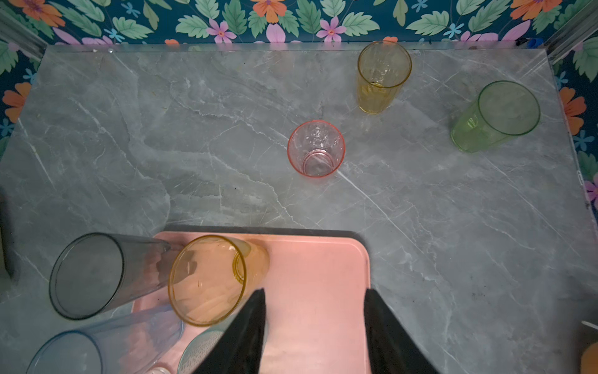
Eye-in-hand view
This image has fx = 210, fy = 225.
Would the tray at (316, 282) remain out ahead of the end effector after it moves 30 cm forward?
A: No
B: Yes
-> A
Side offset from my fingertips to the tray at (316, 282), in cm?
-> right 0.9 cm
